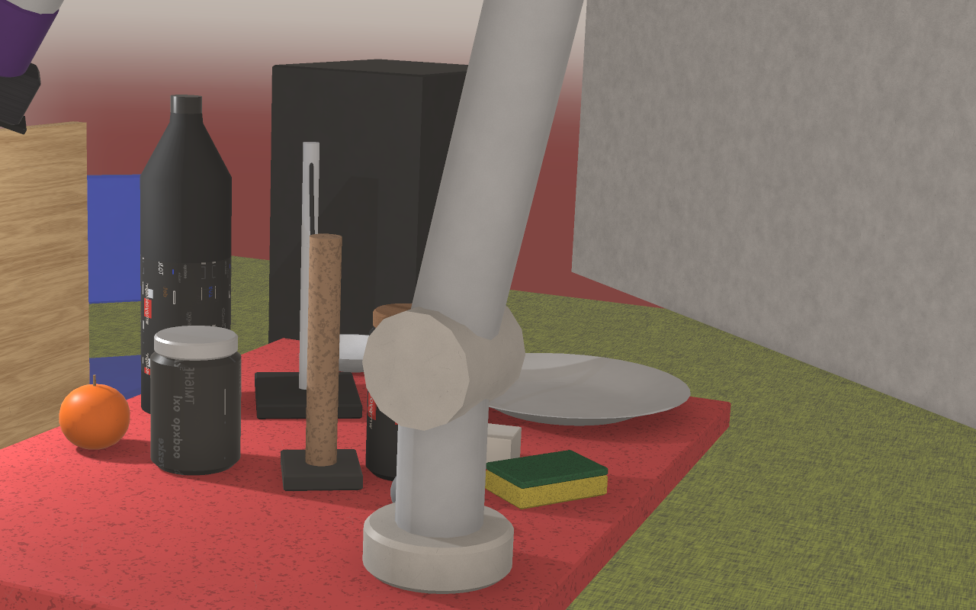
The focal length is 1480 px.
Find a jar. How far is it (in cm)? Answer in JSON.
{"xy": [195, 399], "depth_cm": 126.3}
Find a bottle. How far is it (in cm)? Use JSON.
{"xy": [184, 232], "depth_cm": 140.9}
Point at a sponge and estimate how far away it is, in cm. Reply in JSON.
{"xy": [546, 479], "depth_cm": 124.0}
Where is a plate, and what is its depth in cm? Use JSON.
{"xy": [588, 390], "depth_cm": 160.0}
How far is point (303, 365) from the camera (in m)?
1.51
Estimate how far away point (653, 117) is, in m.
6.15
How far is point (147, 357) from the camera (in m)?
1.45
